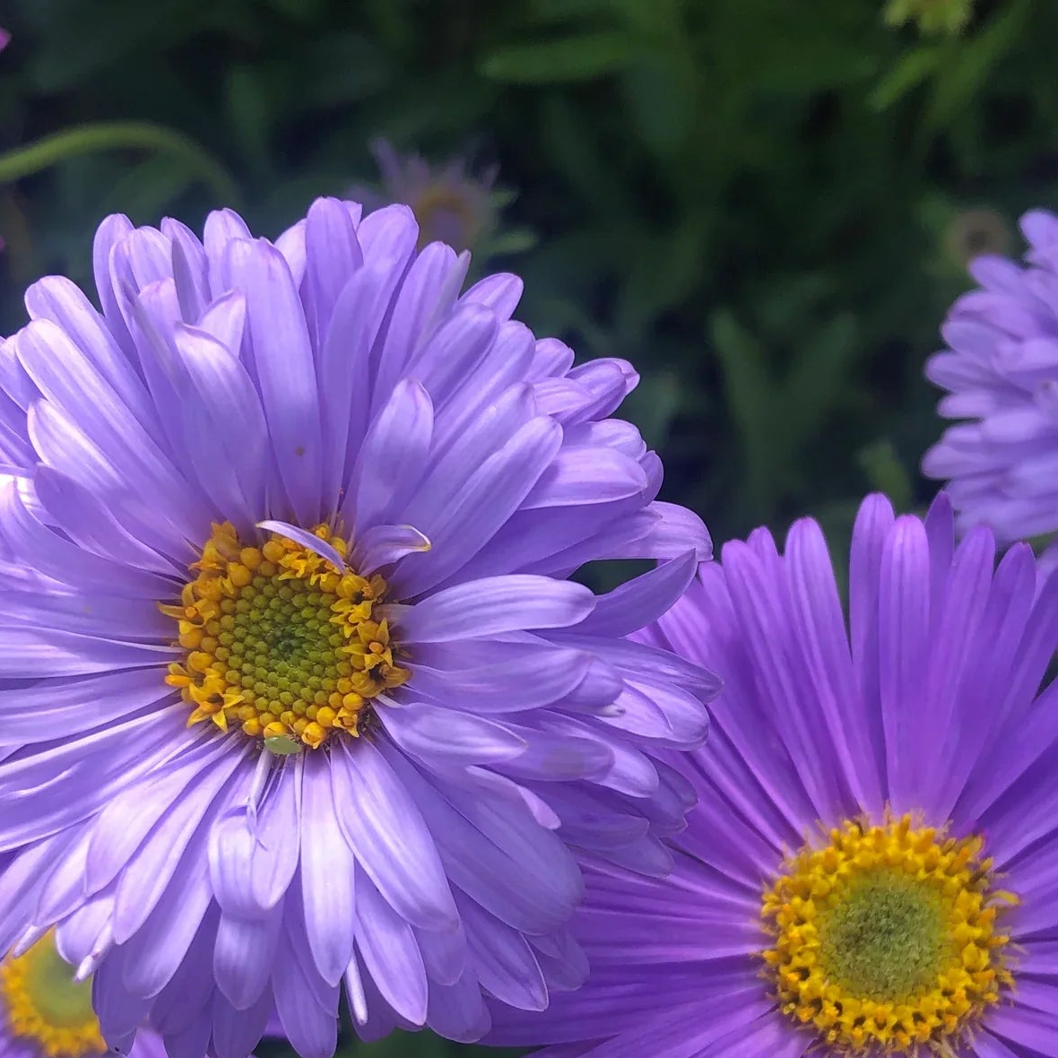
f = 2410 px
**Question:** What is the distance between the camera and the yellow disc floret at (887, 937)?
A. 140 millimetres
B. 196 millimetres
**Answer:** A.

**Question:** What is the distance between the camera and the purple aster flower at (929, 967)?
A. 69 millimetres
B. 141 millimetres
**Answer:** B.

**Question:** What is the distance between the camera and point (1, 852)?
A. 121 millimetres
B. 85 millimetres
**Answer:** A.

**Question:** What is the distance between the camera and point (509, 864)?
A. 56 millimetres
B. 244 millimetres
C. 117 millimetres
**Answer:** C.

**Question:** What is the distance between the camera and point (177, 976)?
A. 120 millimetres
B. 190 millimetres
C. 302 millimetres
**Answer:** A.

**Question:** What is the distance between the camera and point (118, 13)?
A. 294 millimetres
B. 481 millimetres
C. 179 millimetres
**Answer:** C.

